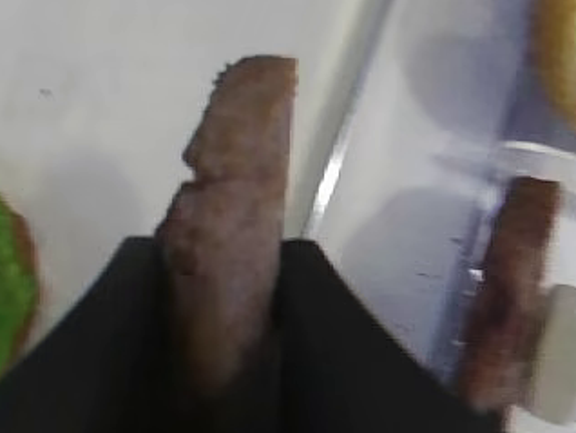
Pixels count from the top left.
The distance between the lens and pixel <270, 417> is 111 mm.
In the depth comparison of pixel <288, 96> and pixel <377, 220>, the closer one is pixel <288, 96>.
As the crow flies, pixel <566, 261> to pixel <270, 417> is 229 mm.
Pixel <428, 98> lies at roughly 332 mm from the camera.
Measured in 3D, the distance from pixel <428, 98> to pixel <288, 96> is 214 mm.
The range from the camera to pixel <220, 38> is 345 mm.
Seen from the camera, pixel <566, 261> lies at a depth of 318 mm.
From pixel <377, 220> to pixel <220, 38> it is 94 mm.
